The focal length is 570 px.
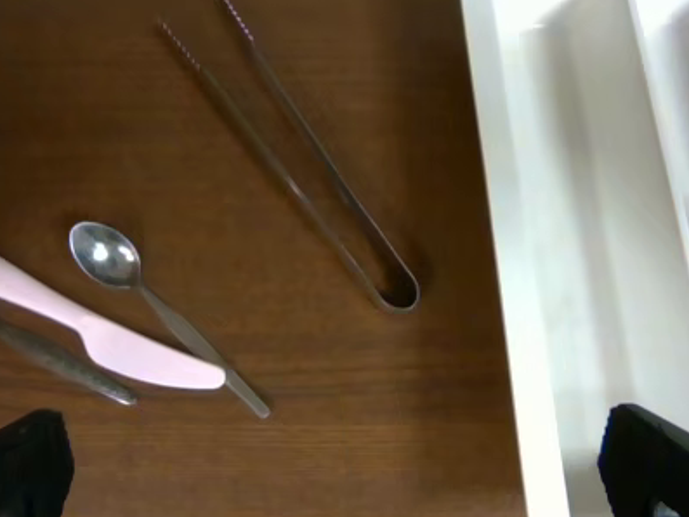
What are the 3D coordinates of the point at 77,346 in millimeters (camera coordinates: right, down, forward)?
(-140, 46, 294)

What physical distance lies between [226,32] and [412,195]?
0.154 metres

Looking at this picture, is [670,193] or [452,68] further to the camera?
[452,68]

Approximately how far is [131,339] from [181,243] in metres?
0.057

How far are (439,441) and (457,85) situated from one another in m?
0.204

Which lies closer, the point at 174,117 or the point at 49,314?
the point at 49,314

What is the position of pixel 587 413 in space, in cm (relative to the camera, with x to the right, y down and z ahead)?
(12.6, 8.0, 29.5)

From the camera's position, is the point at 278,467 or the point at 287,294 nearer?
the point at 278,467

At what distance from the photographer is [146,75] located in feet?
1.095

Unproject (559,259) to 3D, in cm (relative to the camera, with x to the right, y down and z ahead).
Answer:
(11.9, 0.0, 31.4)

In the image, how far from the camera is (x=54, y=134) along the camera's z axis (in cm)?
32.3

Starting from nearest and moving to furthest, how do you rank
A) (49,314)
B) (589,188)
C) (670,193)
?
(670,193) → (49,314) → (589,188)

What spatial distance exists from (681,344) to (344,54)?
0.241m

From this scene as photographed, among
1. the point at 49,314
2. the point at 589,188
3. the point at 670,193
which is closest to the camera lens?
the point at 670,193

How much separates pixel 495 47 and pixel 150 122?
198mm

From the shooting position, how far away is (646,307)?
0.947 ft

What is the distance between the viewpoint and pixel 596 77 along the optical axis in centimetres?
32.0

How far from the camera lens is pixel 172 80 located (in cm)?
33.3

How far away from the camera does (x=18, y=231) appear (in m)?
0.309

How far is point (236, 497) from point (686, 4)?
382 millimetres

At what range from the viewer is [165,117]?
328 mm

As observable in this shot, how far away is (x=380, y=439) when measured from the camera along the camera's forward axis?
289 millimetres

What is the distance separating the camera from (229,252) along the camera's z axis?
0.309 meters
